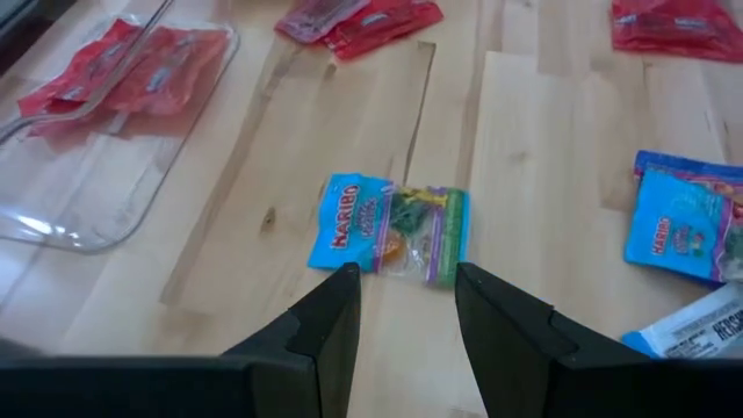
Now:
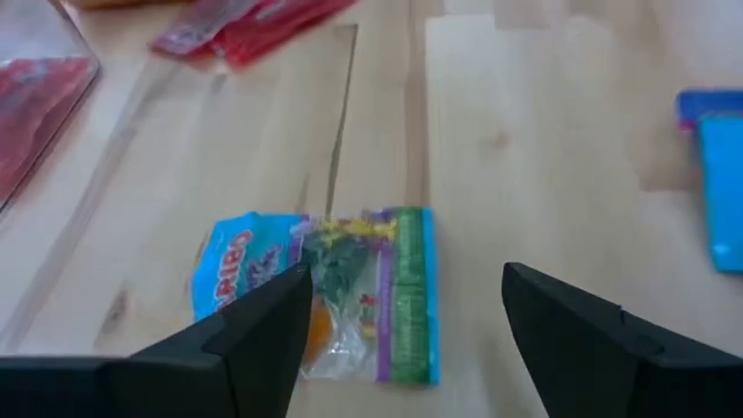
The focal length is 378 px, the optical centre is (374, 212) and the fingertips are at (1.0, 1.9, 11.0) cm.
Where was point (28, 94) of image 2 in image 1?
[187, 54]
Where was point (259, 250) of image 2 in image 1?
[364, 198]
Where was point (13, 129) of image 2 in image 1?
[178, 78]
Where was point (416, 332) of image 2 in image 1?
[452, 260]
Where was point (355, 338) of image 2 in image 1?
[418, 257]
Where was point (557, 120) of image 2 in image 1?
[562, 150]
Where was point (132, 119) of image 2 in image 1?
[267, 87]
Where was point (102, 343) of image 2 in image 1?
[262, 236]
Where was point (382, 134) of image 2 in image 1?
[445, 136]
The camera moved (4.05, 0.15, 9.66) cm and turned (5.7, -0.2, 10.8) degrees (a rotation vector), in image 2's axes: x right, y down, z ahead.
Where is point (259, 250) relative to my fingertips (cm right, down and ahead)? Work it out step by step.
In image 1: (364, 198)
Lens distortion: small
Without the rotation = (364, 198) rotated by (-5.7, 0.2, -10.8) degrees = (366, 237)
Parallax in x = 366 - 259 = 107 px
Pixels from centre = 366 - 374 = -8 px
Depth = (focal length × move right - pixels from centre × move ahead) / parallax = (378 × 4.05 - (-8) × 9.66) / 107 = (1530.9 - (-77.28)) / 107 = 1608.18 / 107 = 15.0 cm
Right of the camera = (x - centre x) × depth / focal length = (259 - 374) × 15.0 / 378 = -4.6 cm
Down from the camera = (y - centre y) × depth / focal length = (250 - 212) × 15.0 / 378 = 1.5 cm
Offset = (right, down, depth) - fingertips = (-4.6, 1.5, 15.0) - (1.0, 1.9, 11.0) = (-5.6, -0.4, 4.0) cm
Between the fingers? no
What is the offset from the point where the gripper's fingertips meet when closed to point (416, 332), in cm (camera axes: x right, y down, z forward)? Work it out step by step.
In image 1: (452, 260)
Lens distortion: small
Without the rotation = (452, 260) rotated by (-5.7, 0.2, -10.8) degrees = (466, 283)
Parallax in x = 466 - 416 = 50 px
Pixels from centre = 466 - 374 = 92 px
Depth = (focal length × move right - pixels from centre × move ahead) / parallax = (378 × 4.05 - 92 × 9.66) / 50 = (1530.9 - 888.72) / 50 = 642.18 / 50 = 12.8 cm
Right of the camera = (x - centre x) × depth / focal length = (416 - 374) × 12.8 / 378 = 1.4 cm
Down from the camera = (y - centre y) × depth / focal length = (332 - 212) × 12.8 / 378 = 4.1 cm
Offset = (right, down, depth) - fingertips = (1.4, 4.1, 12.8) - (1.0, 1.9, 11.0) = (0.4, 2.2, 1.8) cm
Between the fingers? no
